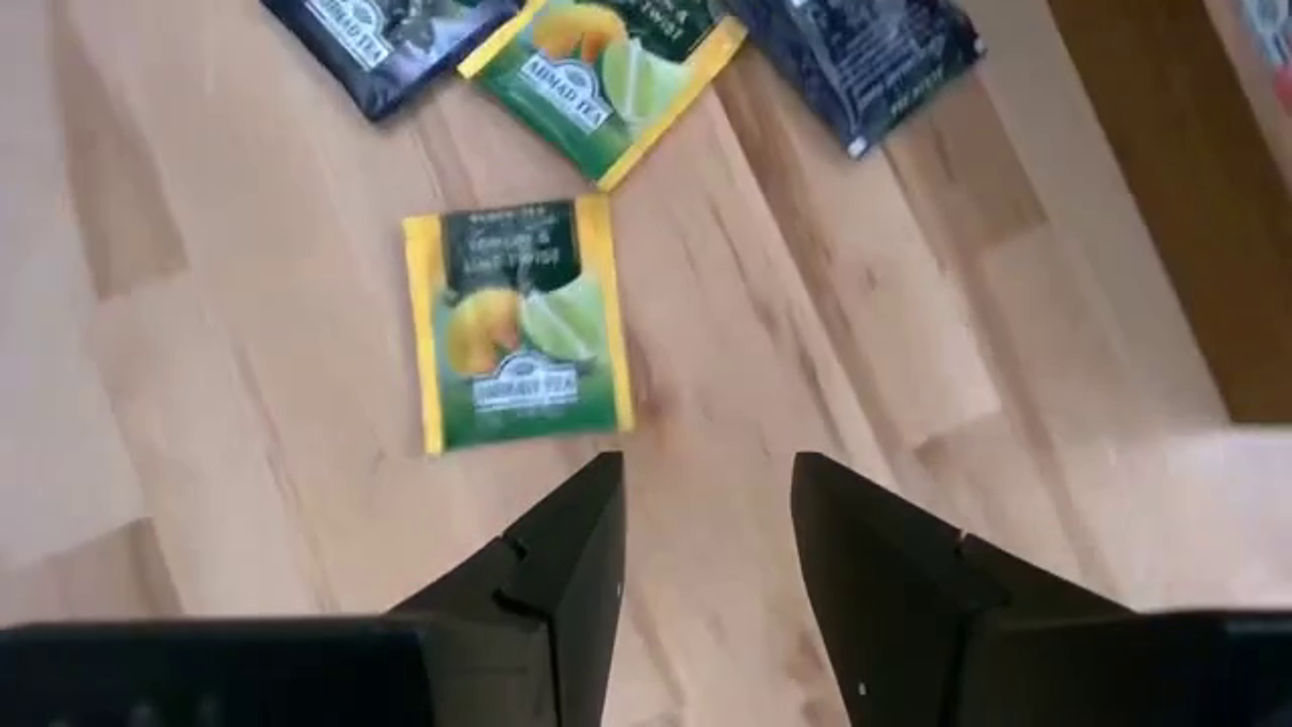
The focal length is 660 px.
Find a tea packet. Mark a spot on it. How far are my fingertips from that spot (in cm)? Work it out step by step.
Where the fingertips would meet: at (720, 476), depth ~ 10.9 cm
Tea packet: at (513, 283), depth ~ 20.9 cm
Ahead = object depth - fingertip depth = 20.9 - 10.9 = 10.0 cm
Right of the fingertips ~ -5.6 cm
Down from the fingertips ~ -4.4 cm
Straight-line distance = sqrt(ahead**2 + right**2 + down**2) = sqrt(10.0**2 + (-5.6)**2 + (-4.4)**2) = 12.3 cm
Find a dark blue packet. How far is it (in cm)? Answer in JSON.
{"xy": [869, 53], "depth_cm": 22.1}
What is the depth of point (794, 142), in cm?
22.2
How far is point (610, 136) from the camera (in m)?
0.216
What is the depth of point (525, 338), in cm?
20.7
